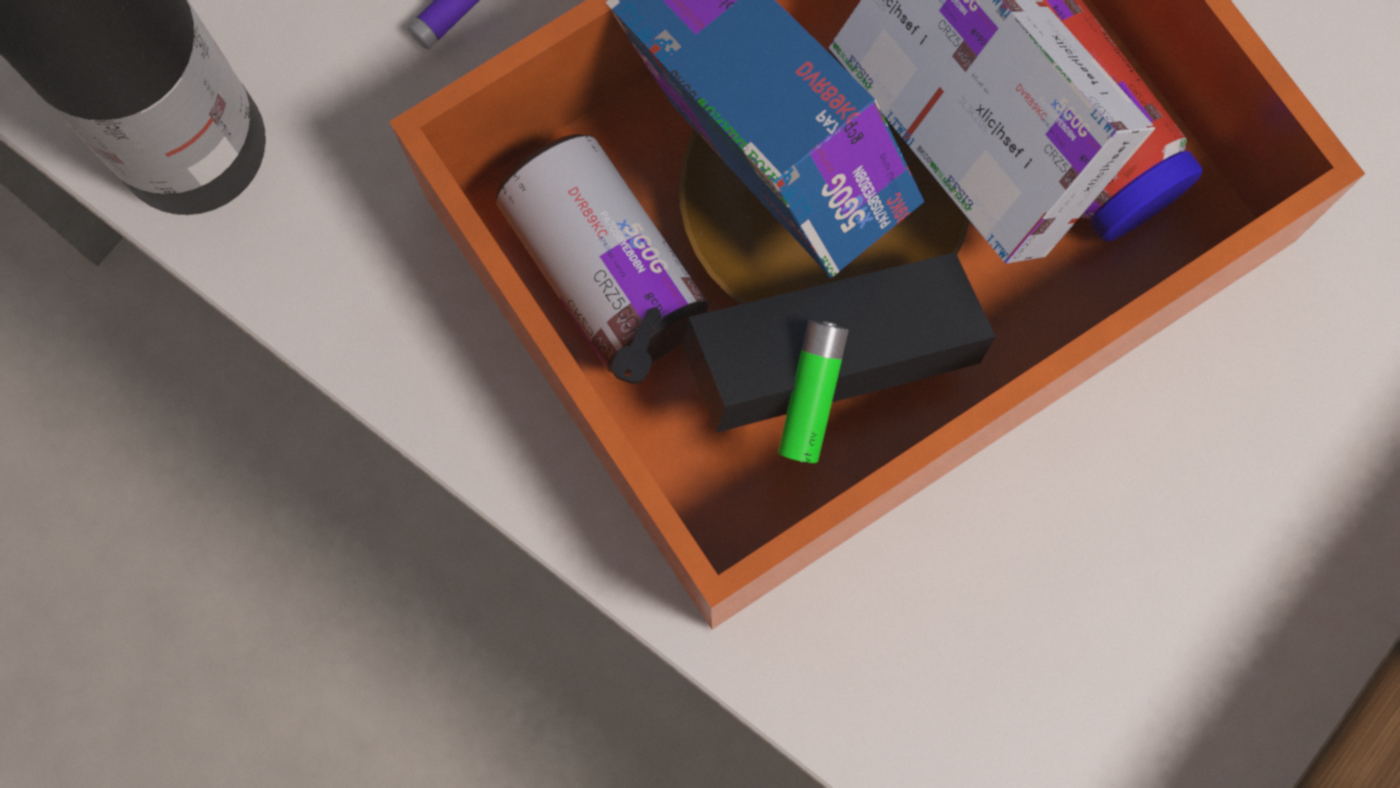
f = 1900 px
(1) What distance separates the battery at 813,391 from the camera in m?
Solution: about 0.959 m
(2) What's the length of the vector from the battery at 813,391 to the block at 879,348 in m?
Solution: about 0.049 m
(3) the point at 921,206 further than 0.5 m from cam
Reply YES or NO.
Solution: YES
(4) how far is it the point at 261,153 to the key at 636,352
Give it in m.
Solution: about 0.269 m
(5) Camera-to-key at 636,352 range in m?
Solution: about 0.993 m
